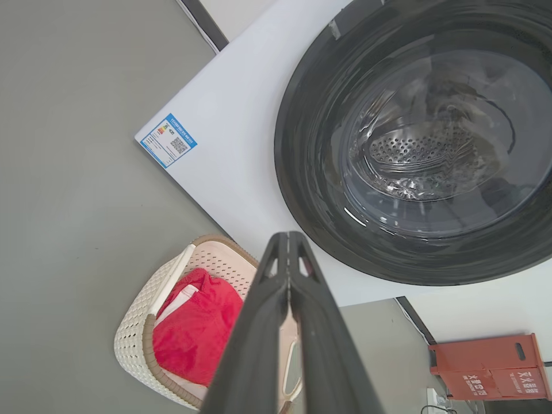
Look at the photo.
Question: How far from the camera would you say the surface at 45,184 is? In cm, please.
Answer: It's about 43.3 centimetres away.

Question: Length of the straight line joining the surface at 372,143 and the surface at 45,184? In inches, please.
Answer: It's about 20.1 inches.

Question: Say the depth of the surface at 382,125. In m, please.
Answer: 0.423 metres or so.

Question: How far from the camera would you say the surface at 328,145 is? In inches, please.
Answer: Looks like 16.8 inches.

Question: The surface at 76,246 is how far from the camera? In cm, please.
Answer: That's 43.7 centimetres.

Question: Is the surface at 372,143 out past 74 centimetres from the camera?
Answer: no

